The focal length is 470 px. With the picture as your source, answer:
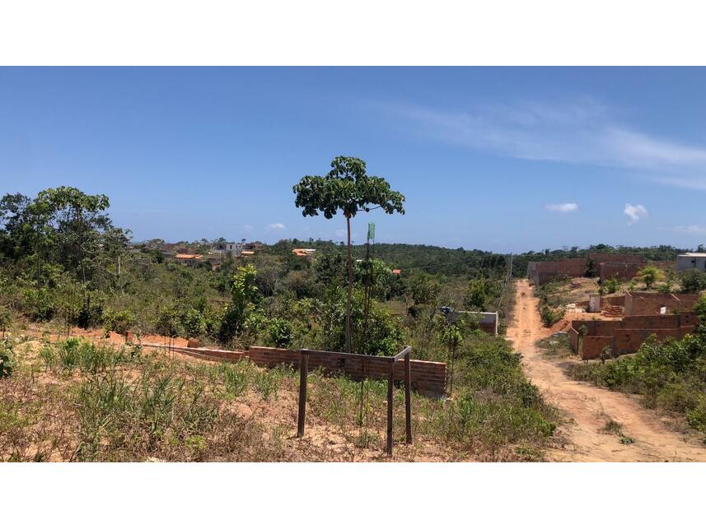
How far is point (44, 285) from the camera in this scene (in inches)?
506

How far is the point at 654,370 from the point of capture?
1105 centimetres

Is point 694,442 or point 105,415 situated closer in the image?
point 105,415

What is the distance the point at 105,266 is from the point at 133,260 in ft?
19.4

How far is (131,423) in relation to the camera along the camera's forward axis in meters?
4.06

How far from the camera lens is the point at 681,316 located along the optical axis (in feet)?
53.1

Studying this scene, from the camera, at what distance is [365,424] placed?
5.24m

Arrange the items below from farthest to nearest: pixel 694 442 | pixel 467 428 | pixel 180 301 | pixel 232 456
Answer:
1. pixel 180 301
2. pixel 694 442
3. pixel 467 428
4. pixel 232 456

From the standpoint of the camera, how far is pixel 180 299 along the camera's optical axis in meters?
13.7

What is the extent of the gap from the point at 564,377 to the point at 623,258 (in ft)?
116

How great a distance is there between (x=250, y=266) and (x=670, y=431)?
8.85 m

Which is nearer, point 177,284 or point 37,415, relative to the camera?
point 37,415

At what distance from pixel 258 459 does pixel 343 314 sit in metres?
5.70

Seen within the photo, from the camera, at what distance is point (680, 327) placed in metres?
15.4

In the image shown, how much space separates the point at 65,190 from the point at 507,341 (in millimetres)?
17391

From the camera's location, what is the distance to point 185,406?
454 centimetres

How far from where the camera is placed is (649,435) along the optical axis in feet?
24.5

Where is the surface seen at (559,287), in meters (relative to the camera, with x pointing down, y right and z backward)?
(1.81, 16.21, -36.75)

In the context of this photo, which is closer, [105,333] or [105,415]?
[105,415]

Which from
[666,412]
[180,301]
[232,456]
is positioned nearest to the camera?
[232,456]

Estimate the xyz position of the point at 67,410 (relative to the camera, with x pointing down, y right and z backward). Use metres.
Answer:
(1.36, -2.65, -4.36)

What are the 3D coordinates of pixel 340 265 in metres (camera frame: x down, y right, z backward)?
(0.02, -0.28, -10.74)

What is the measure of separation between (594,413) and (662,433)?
4.48ft
